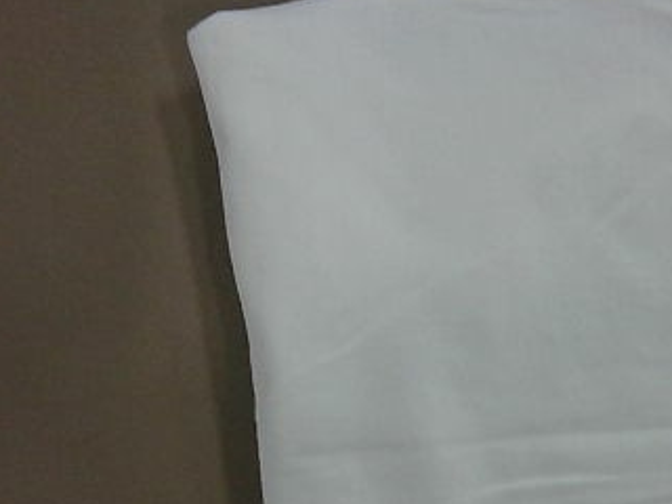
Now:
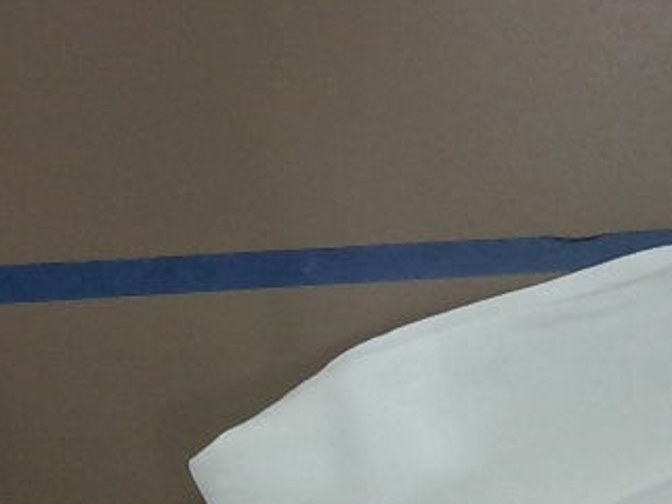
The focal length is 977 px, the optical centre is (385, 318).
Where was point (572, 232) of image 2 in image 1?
out of view
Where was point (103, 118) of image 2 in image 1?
out of view
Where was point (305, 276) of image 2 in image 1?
out of view
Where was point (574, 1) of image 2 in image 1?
out of view
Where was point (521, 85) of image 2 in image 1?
out of view
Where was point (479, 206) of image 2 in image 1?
out of view
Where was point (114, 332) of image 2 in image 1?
out of view
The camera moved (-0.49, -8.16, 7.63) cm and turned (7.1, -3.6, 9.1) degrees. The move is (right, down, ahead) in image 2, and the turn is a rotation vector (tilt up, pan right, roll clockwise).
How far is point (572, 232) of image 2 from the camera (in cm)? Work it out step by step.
In image 1: out of view, so can't triangulate
Depth by eye ≈ 26.1 cm
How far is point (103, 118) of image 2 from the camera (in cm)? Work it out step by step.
In image 1: out of view, so can't triangulate
Depth by eye ≈ 26.0 cm
